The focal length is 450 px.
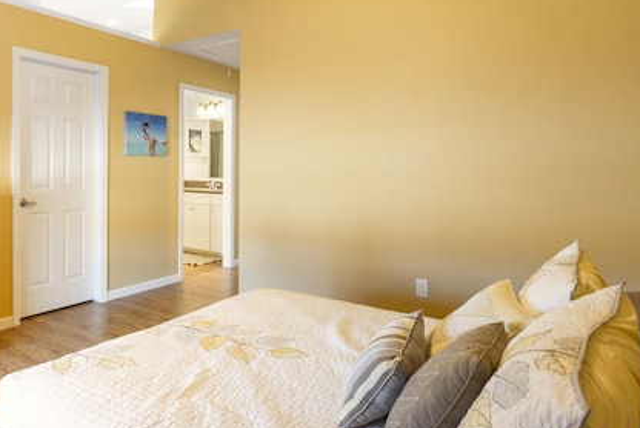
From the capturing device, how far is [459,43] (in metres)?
2.85

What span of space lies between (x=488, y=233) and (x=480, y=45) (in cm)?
113

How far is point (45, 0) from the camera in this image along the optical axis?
412 cm

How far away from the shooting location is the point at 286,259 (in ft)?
11.6

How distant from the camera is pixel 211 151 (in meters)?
6.87

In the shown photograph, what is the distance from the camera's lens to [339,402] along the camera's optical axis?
1.34 m

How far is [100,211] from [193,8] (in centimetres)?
200

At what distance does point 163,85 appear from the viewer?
421 cm

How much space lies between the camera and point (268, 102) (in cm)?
350

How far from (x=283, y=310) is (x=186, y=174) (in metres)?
5.19

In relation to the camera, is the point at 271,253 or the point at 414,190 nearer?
the point at 414,190

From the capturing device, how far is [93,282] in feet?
12.8

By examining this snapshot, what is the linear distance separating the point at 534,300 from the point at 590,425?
0.79 metres

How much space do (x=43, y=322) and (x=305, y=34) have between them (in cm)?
300

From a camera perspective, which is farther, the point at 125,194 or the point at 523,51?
the point at 125,194

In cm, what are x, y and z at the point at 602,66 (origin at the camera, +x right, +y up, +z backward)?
(147, 79, -255)

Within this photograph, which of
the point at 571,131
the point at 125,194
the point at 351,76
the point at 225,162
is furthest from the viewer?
the point at 225,162

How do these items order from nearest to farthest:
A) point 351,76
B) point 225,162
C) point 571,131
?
point 571,131, point 351,76, point 225,162

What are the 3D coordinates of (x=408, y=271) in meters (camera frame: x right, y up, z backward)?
(0.56, -0.37, -3.11)

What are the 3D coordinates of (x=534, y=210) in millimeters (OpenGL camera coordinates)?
(1197, 36, -2765)

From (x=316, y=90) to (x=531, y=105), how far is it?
139 cm

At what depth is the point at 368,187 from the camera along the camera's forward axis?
10.4ft

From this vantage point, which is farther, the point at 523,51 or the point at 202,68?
the point at 202,68
